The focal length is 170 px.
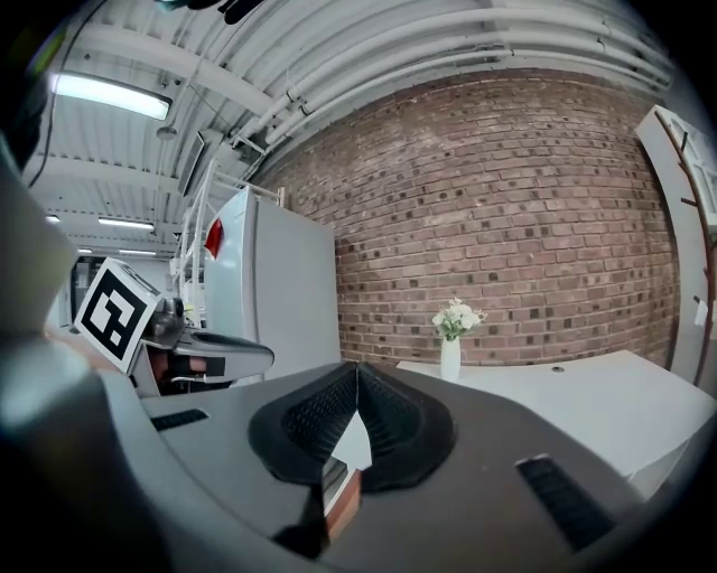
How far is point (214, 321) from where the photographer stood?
25.19 inches

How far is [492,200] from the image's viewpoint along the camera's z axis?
62.1cm

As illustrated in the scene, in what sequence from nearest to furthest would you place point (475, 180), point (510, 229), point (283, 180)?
1. point (510, 229)
2. point (475, 180)
3. point (283, 180)

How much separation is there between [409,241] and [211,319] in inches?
41.80

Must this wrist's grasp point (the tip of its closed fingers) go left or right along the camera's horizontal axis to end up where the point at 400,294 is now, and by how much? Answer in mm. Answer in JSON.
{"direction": "right", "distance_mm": 219}

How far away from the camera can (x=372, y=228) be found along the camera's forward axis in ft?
3.063

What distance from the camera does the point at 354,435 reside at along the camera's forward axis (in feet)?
1.191

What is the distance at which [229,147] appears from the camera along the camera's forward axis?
1214 millimetres

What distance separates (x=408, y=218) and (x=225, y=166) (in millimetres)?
2174

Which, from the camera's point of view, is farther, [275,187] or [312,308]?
[275,187]

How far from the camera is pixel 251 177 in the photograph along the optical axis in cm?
169.2

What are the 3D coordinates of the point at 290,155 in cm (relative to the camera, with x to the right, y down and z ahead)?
(-68.3, -129.4, 140.6)

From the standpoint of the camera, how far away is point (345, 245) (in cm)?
102.6

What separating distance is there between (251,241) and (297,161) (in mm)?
1294

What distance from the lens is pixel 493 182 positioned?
0.610 metres

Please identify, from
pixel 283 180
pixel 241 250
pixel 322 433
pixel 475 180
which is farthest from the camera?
pixel 283 180

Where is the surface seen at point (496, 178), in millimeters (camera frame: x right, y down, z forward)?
(654, -499, 599)

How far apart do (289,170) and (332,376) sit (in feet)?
6.047

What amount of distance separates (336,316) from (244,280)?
0.562m

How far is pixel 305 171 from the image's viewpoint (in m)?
1.262

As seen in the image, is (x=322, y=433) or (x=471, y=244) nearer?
(x=322, y=433)

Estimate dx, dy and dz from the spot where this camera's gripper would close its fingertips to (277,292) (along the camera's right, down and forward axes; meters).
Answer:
(-0.305, -0.018, 0.509)

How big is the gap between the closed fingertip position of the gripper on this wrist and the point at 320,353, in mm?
784

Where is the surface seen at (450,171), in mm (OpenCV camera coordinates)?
(465, -566, 709)

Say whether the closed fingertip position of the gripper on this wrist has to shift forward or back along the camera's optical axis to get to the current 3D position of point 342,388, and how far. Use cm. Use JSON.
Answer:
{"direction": "back", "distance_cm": 2.7}

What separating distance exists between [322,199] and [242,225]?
776mm
